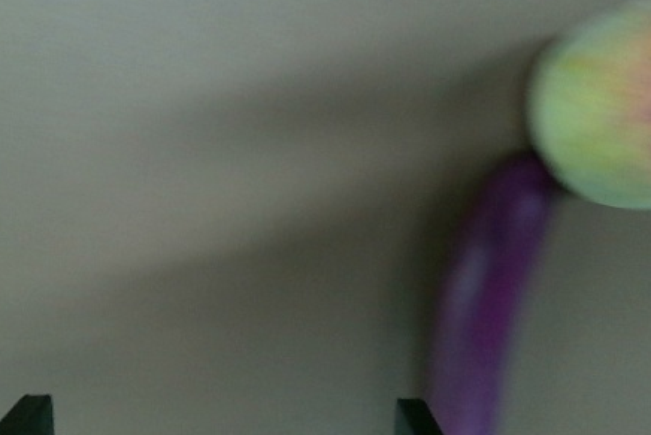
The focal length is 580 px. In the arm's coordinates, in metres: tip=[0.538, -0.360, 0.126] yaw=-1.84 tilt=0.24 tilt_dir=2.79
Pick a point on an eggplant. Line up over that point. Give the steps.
Eggplant: pixel (484, 319)
Where the gripper would land: (247, 231)
Gap right in the picture: about 0.109 m
Gap up in the picture: about -0.029 m
Picture right, in the arm's axes = (cos(yaw), sin(yaw)) = (cos(-1.84), sin(-1.84)) = (-0.266, -0.964)
Picture up, in the arm's axes = (-sin(yaw), cos(yaw)) = (0.964, -0.266)
Move = gap right * picture right + gap up * picture up = 0.109 * (-0.266, -0.964) + (-0.029) * (0.964, -0.266) = (-0.057, -0.097) m
Target = tip + move = (0.538, -0.360) + (-0.057, -0.097) = (0.481, -0.457) m
Length of the move = sqrt((-0.057)^2 + (-0.097)^2) = 0.113 m
Lined up already (within 0.02 m)? 0.113 >= 0.02, so no
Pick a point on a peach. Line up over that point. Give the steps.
Peach: pixel (639, 102)
Where the gripper would land: (247, 231)
Gap right in the picture: about 0.147 m
Gap up in the picture: about 0.073 m
Picture right, in the arm's axes = (cos(yaw), sin(yaw)) = (cos(-1.84), sin(-1.84)) = (-0.266, -0.964)
Picture up, in the arm's axes = (-sin(yaw), cos(yaw)) = (0.964, -0.266)
Move = gap right * picture right + gap up * picture up = 0.147 * (-0.266, -0.964) + 0.073 * (0.964, -0.266) = (0.031, -0.161) m
Target = tip + move = (0.538, -0.360) + (0.031, -0.161) = (0.569, -0.521) m
Length of the move = sqrt(0.031^2 + (-0.161)^2) = 0.164 m
Lined up already (within 0.02 m)? 0.164 >= 0.02, so no
